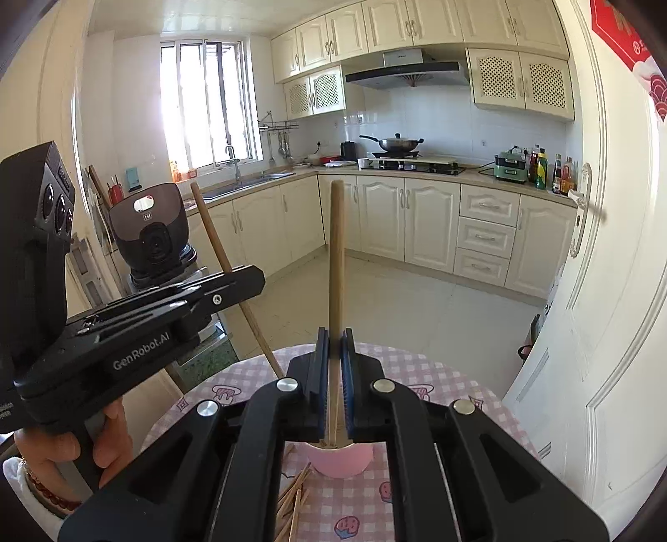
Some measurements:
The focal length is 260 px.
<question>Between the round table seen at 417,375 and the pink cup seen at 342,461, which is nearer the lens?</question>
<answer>The pink cup.</answer>
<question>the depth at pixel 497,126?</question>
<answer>1.46 m.</answer>
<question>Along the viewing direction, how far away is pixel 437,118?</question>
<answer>1.74 m.</answer>
